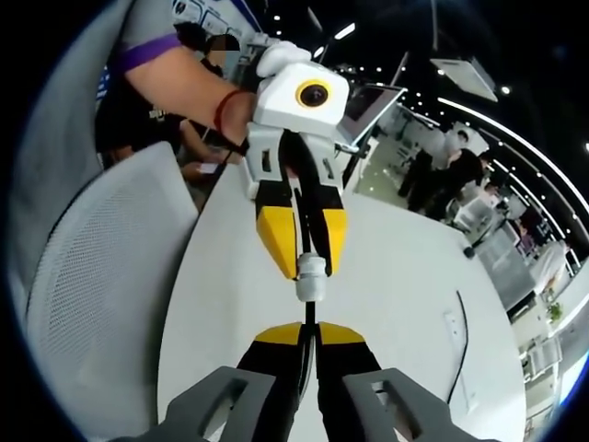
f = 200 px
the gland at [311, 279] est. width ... 18 mm
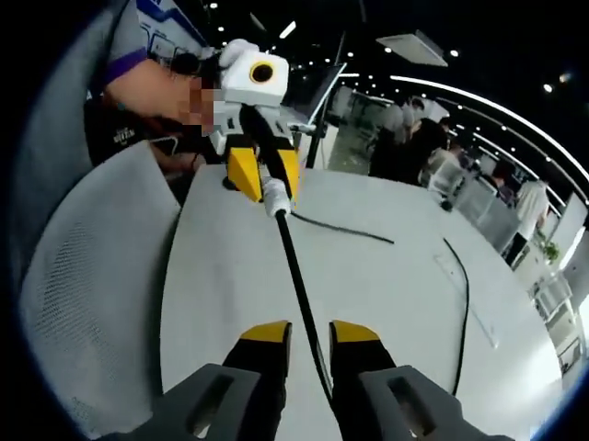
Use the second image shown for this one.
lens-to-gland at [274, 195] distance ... 143 mm
